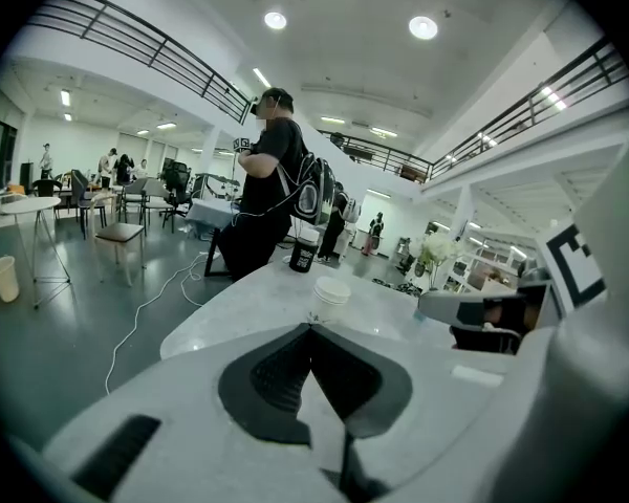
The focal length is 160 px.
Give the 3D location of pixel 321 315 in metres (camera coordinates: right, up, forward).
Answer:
(0.013, -0.126, 0.297)

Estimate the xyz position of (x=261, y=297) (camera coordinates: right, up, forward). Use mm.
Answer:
(-129, -112, 370)

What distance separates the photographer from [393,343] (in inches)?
13.40

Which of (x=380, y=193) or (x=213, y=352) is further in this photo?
(x=380, y=193)

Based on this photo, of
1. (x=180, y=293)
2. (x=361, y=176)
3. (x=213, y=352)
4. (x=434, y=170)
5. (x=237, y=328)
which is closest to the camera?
(x=213, y=352)

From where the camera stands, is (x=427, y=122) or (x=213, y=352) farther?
(x=427, y=122)

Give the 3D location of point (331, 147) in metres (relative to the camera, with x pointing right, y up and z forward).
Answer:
(0.422, 2.499, 3.368)

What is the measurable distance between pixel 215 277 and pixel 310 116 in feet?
21.640

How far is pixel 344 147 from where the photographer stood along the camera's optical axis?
15.627 ft

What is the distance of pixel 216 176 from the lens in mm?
2933

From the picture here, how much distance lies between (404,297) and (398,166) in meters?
5.481

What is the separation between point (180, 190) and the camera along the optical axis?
7.819ft

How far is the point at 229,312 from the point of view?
284mm

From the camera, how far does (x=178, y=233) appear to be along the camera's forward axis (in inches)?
84.28

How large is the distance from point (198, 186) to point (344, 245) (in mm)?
3489

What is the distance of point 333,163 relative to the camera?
3429 millimetres

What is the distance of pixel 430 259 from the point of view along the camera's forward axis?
1.401 feet

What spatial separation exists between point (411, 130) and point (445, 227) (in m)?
3.545

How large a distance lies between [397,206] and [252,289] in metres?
5.612

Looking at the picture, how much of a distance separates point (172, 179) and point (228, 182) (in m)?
1.279

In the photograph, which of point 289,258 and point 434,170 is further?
point 434,170

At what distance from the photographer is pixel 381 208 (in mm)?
5040

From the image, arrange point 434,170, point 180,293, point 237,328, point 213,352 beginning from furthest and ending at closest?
point 434,170 → point 180,293 → point 237,328 → point 213,352
